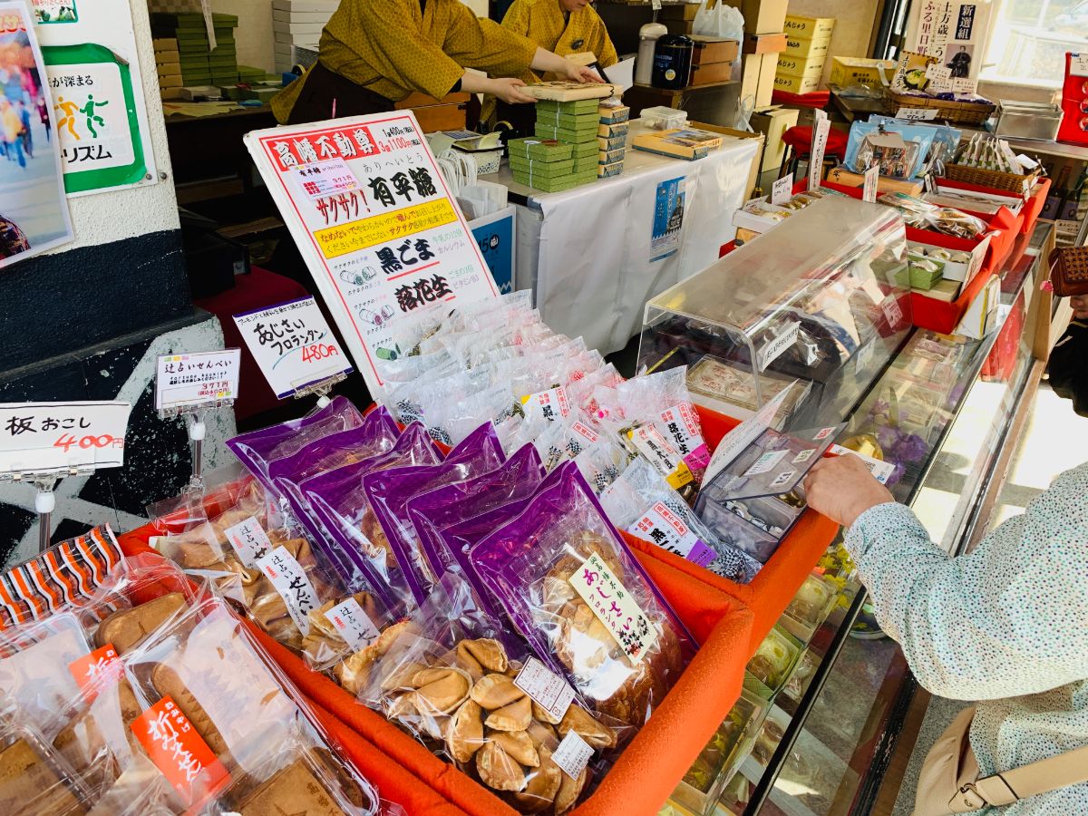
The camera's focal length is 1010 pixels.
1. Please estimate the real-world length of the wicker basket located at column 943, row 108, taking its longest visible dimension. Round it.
The true length of the wicker basket located at column 943, row 108, not its pixel size, is 0.3 meters.
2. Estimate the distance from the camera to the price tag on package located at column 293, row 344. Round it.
The camera depth at the price tag on package located at column 293, row 344 is 1.3 meters.
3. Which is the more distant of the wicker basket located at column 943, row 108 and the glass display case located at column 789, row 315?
Of the wicker basket located at column 943, row 108 and the glass display case located at column 789, row 315, the more distant from the viewpoint is the wicker basket.
